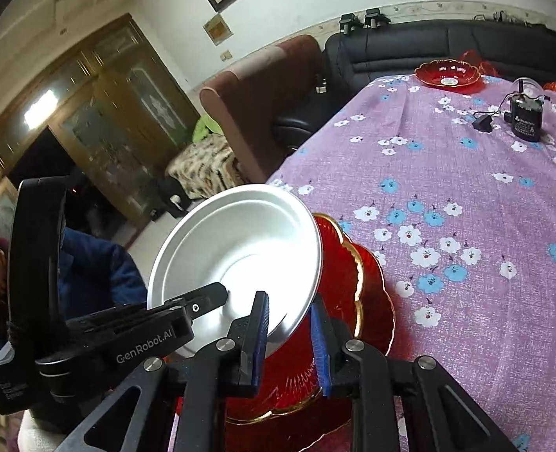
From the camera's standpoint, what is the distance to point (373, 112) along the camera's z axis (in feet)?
1.31

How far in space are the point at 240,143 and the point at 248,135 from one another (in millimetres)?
76

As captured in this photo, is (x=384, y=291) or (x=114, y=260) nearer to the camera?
(x=384, y=291)

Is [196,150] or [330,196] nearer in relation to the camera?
[330,196]

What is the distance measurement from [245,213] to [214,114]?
4.091 ft

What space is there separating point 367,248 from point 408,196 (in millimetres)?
81

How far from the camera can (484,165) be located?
0.679 feet

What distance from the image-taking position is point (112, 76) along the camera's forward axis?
2.00 m

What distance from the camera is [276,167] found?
147.4cm

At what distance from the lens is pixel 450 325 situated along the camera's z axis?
0.14 meters

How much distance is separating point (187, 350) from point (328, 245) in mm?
115

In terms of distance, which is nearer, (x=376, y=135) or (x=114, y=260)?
(x=376, y=135)

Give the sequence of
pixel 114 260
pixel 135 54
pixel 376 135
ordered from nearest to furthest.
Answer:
pixel 376 135
pixel 114 260
pixel 135 54

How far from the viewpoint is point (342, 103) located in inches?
50.86

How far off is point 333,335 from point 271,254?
0.10 m

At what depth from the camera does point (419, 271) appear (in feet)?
0.59

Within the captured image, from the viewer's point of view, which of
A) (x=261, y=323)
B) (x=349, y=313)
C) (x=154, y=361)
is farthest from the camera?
(x=349, y=313)

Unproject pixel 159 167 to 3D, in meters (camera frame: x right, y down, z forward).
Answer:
(-1.541, -0.764, 2.787)

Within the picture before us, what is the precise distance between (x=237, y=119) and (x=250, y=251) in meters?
1.18

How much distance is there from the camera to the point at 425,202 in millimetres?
222

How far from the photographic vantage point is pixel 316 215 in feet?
0.56

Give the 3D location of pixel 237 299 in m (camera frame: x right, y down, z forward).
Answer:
(-0.030, 0.054, 0.169)

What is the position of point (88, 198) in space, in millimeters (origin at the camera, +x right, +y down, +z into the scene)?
(-2698, -414, 2627)
